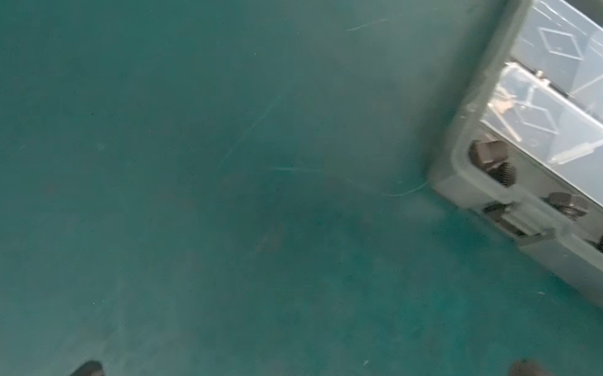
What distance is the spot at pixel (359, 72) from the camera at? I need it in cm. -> 27.3
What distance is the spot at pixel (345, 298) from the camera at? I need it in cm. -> 23.6
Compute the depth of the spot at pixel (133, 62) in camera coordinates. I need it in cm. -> 24.2
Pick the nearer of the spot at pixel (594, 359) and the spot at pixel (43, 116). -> spot at pixel (43, 116)
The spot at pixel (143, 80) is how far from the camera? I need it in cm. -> 24.1
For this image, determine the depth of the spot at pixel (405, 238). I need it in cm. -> 25.2
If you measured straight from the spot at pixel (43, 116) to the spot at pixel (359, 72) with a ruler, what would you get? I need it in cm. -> 19.0
